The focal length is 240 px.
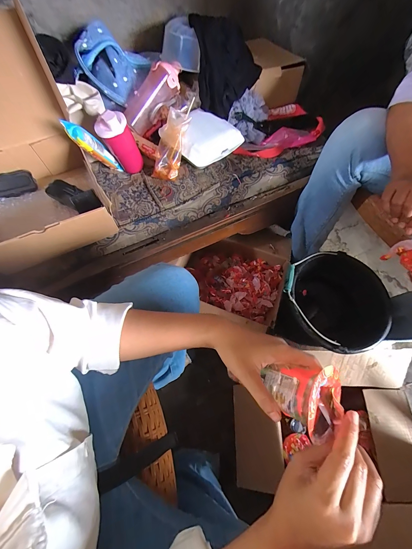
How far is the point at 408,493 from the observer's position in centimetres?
54.9

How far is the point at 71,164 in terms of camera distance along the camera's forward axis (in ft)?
2.005

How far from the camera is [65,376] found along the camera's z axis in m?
0.284

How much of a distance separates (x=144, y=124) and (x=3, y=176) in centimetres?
39.0

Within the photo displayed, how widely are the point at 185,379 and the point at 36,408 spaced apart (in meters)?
0.567

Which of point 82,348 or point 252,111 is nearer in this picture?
point 82,348

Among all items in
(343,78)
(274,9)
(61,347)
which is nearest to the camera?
(61,347)

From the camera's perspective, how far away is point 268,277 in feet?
2.644

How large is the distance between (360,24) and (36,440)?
170.9 cm

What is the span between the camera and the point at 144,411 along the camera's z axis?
0.438m

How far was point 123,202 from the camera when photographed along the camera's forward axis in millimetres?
603

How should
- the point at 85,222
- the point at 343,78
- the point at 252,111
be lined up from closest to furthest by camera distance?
the point at 85,222, the point at 252,111, the point at 343,78

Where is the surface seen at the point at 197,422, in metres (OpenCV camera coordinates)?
(-0.027, 0.438, 0.705)

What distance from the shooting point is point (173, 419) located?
71.2cm

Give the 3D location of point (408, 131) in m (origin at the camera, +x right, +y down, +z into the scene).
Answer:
(0.389, -0.275, 0.456)

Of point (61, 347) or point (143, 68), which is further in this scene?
point (143, 68)

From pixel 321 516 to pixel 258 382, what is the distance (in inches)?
4.18

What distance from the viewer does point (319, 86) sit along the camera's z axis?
1.233 metres

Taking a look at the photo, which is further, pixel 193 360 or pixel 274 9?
pixel 274 9

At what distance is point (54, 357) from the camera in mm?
259

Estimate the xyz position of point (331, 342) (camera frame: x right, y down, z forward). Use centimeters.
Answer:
(30.3, 16.5, 58.0)

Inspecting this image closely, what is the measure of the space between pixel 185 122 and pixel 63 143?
30.0 cm

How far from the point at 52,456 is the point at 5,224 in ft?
1.788
